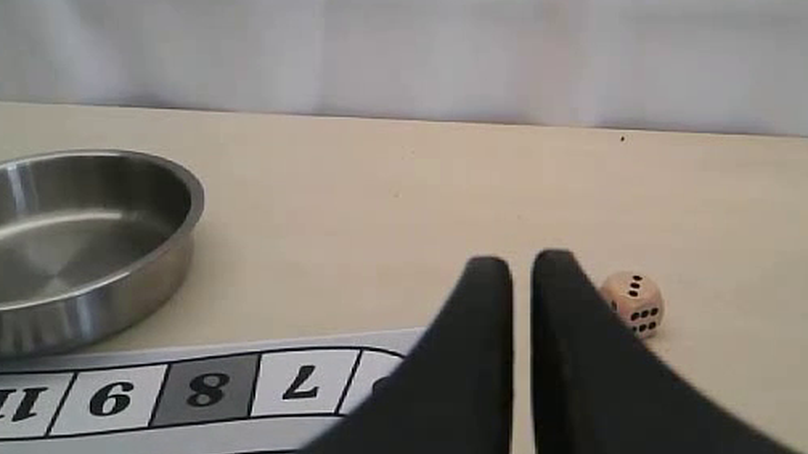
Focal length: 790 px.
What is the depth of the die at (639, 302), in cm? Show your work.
Real size ~ 3.7 cm
Edge pixels: (612, 275), (660, 323)
Apparent size = sqrt((660 - 612)**2 + (323 - 275)**2) = 68 px
Distance = focal length * real size / apparent size = 790 * 3.7 / 68 = 43.0 cm
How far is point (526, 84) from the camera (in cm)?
71.3
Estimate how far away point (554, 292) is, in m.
0.100
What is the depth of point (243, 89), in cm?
72.0
